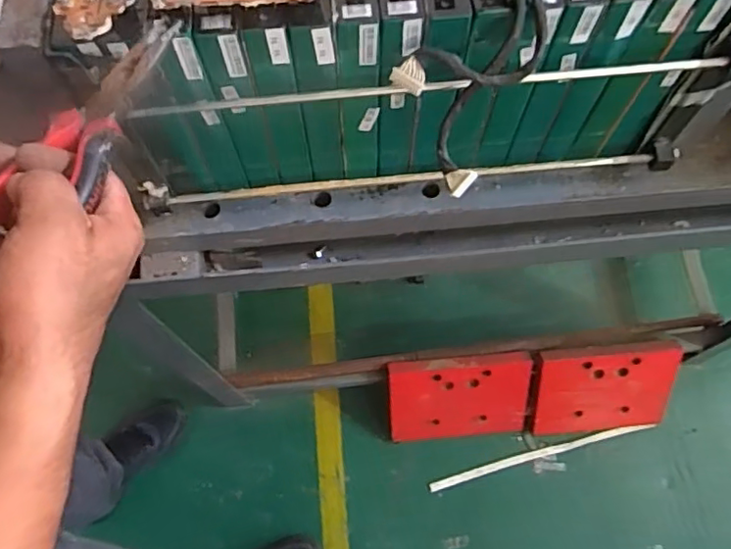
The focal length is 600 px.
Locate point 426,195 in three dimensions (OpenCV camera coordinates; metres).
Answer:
(0.061, -0.078, 0.592)

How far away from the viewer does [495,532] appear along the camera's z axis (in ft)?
3.739

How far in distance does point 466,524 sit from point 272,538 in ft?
1.221

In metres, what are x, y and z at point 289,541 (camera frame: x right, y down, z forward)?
(-0.143, 0.502, 1.120)

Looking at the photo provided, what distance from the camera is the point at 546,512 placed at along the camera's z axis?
1149 mm

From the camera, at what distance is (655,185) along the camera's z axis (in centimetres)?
58.7

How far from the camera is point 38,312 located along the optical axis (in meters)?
0.275

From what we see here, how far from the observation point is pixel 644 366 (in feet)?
3.679

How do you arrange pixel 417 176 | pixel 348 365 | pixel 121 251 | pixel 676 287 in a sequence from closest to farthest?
pixel 121 251 < pixel 417 176 < pixel 348 365 < pixel 676 287

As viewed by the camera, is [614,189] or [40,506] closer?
[40,506]

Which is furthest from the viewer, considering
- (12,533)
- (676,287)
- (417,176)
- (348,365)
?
(676,287)

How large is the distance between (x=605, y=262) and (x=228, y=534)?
980 mm

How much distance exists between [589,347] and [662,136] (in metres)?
0.640

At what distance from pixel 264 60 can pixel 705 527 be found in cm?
122.4

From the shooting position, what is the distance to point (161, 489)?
3.900 ft

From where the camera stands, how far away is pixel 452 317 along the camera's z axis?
4.377 feet

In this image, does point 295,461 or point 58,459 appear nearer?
point 58,459

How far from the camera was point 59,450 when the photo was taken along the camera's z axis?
0.277m

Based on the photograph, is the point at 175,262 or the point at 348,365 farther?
the point at 348,365

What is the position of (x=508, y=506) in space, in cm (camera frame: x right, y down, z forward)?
(27.8, 45.2, 116.2)

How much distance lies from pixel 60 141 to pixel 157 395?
0.979 meters

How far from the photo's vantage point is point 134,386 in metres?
1.237

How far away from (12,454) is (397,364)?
2.916ft
